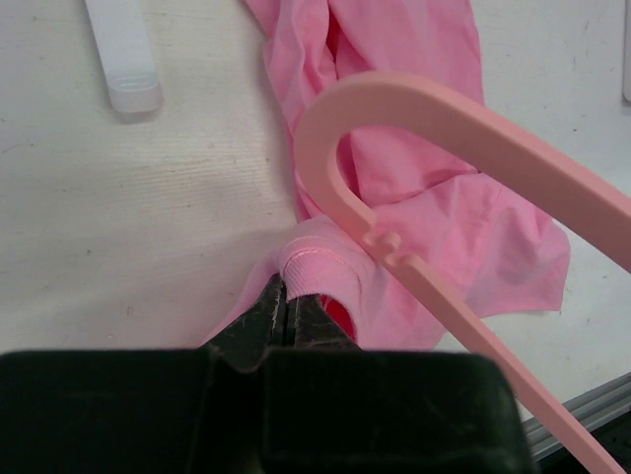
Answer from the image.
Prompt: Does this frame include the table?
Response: yes

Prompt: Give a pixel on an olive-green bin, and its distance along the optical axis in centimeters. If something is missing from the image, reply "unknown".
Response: unknown

